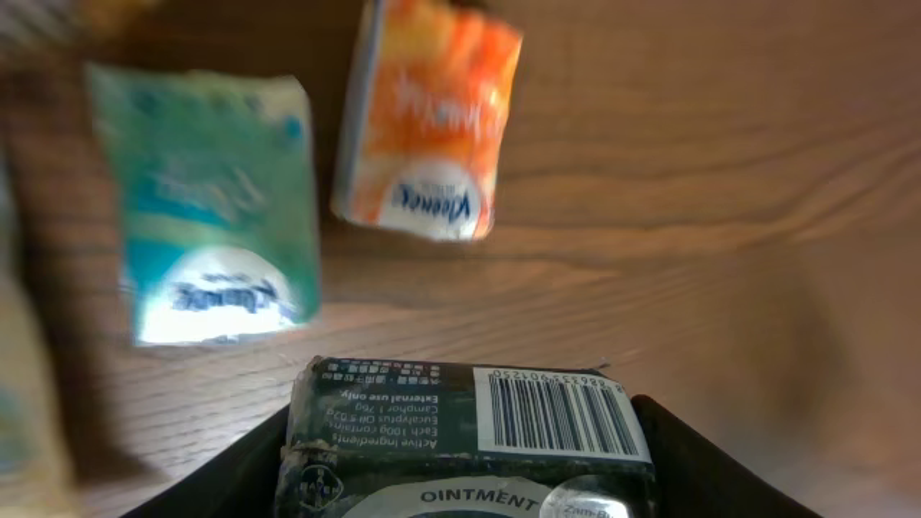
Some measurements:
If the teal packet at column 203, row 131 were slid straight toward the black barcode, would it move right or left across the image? right
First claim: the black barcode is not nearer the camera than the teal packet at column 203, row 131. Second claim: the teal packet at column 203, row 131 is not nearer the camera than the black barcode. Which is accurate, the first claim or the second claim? the second claim
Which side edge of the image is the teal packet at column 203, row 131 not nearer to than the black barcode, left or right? right
